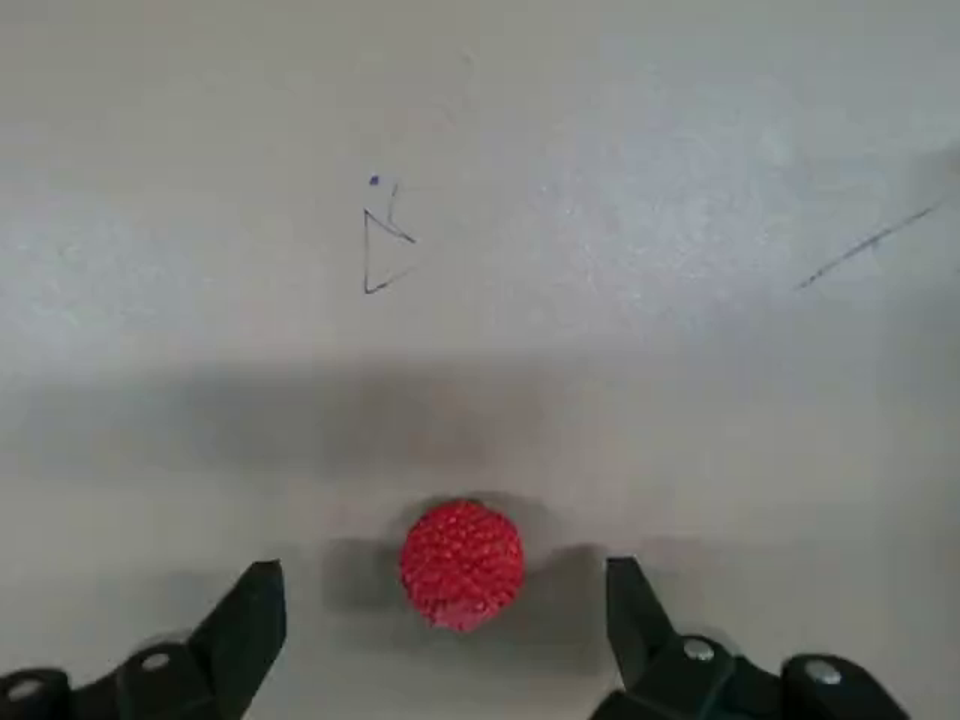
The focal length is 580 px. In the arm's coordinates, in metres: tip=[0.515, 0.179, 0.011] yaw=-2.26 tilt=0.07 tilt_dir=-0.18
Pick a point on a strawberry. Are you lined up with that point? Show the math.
Strawberry: at (462, 563)
Going straight down, the gripper lands at: (450, 565)
Error right in the image ≈ 0.004 m
Error up in the image ≈ 0.006 m
Image right, in the arm's axes = (cos(yaw), sin(yaw)) = (cos(-2.26), sin(-2.26)) = (-0.636, -0.772)
Image up, in the arm's axes = (-sin(yaw), cos(yaw)) = (0.772, -0.636)
Move = error right × image right + error up × image up = 0.004 × (-0.636, -0.772) + 0.006 × (0.772, -0.636) = (0.002, -0.007) m
Goal = tip + move = (0.515, 0.179) + (0.002, -0.007) = (0.517, 0.172) m
Length of the move = √(0.002² + (-0.007)²) = 0.007 m
Lined up (within 0.02 m)? 0.007 < 0.02, so yes
